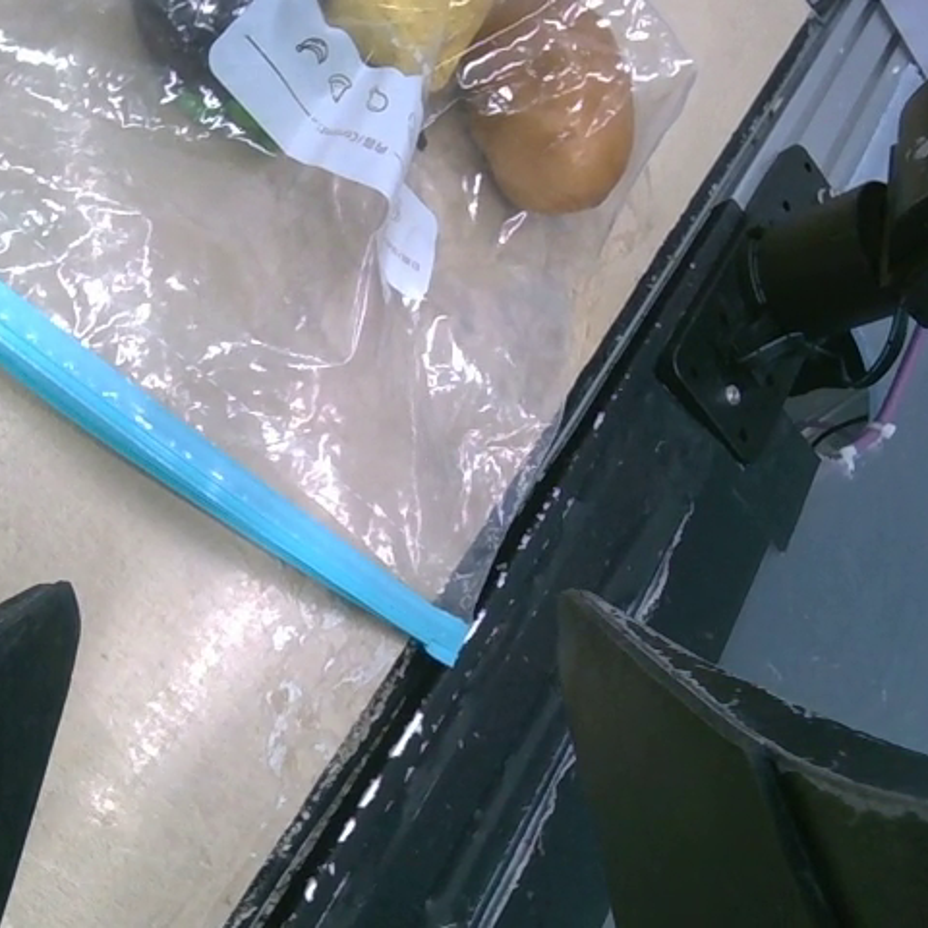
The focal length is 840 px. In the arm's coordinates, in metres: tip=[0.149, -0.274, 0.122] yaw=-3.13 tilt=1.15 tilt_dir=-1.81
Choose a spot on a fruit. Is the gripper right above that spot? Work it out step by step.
Fruit: at (546, 76)
Going straight down, the gripper lands at: (137, 632)
Gap right in the image ≈ 0.123 m
Gap up in the image ≈ 0.206 m
Image right, in the arm's axes = (cos(yaw), sin(yaw)) = (cos(-3.13), sin(-3.13)) = (-1.000, -0.012)
Image up, in the arm's axes = (-sin(yaw), cos(yaw)) = (0.012, -1.000)
Move = gap right * image right + gap up * image up = 0.123 * (-1.000, -0.012) + 0.206 * (0.012, -1.000) = (-0.121, -0.207) m
Target = tip + move = (0.149, -0.274) + (-0.121, -0.207) = (0.028, -0.481) m
Distance to move = sqrt((-0.121)^2 + (-0.207)^2) = 0.240 m
Lined up (within 0.02 m)? 0.240 >= 0.02, so no
